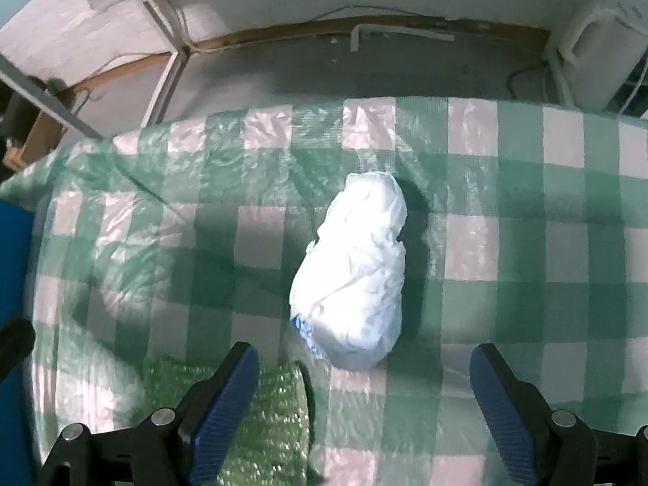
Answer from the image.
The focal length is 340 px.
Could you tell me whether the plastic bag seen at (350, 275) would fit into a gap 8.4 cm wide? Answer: yes
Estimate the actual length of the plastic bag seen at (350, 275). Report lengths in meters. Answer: My estimate is 0.09 m.
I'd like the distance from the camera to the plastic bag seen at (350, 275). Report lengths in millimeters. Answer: The plastic bag seen at (350, 275) sits about 141 mm away.
